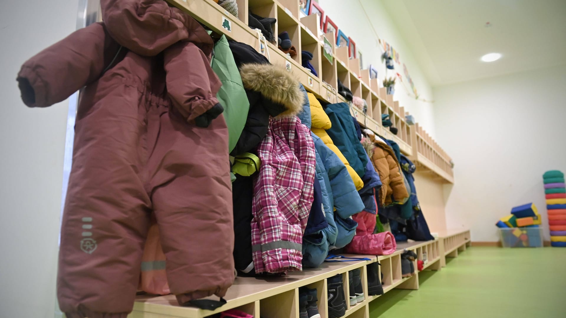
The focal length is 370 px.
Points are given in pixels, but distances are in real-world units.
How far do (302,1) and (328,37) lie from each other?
0.47m

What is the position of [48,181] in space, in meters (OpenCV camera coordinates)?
(-0.74, 0.07, 1.15)

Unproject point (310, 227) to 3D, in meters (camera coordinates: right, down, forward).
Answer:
(0.12, 0.29, 1.54)

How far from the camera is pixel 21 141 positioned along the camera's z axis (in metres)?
1.16

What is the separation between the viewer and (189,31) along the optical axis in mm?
1176

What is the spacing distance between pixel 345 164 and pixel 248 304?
1164 mm

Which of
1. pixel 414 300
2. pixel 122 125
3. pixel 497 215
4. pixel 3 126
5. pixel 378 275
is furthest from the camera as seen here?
pixel 497 215

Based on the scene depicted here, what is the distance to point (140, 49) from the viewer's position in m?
1.05

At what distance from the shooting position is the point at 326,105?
251 cm

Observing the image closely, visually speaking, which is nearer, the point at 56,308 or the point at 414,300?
the point at 56,308

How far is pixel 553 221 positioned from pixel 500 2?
4198mm

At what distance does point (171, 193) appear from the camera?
37.7 inches

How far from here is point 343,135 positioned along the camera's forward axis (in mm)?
2316

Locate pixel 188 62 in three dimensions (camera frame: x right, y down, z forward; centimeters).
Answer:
(-27, -28, 106)

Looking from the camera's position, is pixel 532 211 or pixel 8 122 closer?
pixel 8 122

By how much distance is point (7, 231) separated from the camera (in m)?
1.09

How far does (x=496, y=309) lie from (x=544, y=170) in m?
6.35

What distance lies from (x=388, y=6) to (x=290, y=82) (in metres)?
4.74

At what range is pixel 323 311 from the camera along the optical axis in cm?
150

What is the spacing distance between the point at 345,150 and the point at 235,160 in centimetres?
101

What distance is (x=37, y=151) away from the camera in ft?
3.82

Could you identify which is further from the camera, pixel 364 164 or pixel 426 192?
pixel 426 192

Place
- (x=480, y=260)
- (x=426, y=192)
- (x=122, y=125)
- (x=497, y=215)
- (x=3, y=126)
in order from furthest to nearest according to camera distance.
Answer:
(x=497, y=215) → (x=426, y=192) → (x=480, y=260) → (x=3, y=126) → (x=122, y=125)
